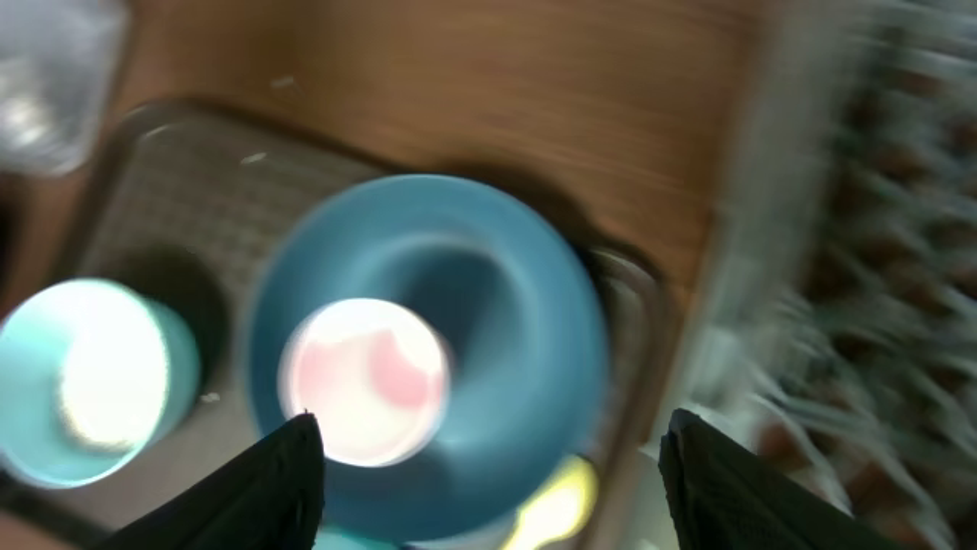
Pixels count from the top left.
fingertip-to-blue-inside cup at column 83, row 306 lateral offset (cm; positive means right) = -25.3
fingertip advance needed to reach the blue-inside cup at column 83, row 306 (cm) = 19.8
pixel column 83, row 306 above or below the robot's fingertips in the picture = above
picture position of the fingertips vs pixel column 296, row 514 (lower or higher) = higher
